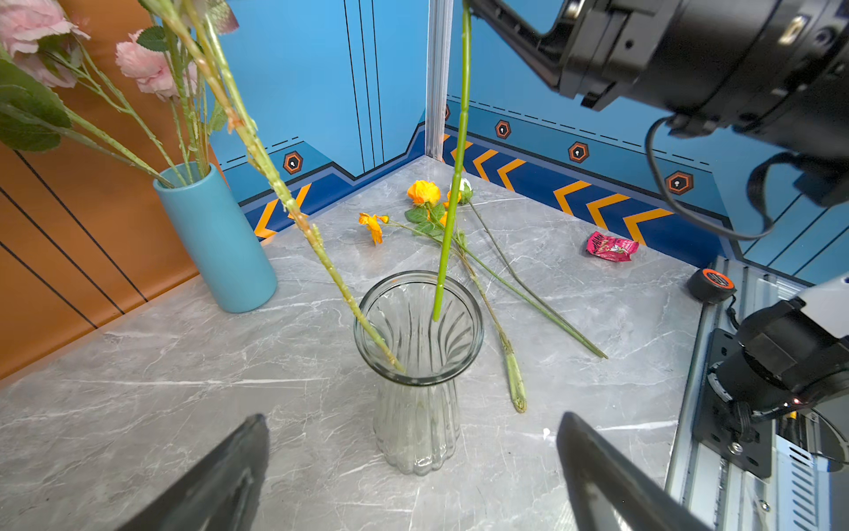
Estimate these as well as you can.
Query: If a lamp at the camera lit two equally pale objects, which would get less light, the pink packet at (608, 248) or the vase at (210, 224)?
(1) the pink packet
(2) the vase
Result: (1) the pink packet
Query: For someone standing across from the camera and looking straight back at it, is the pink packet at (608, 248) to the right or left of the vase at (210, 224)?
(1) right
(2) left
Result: (2) left
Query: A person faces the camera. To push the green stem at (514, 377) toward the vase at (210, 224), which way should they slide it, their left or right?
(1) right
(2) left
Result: (1) right
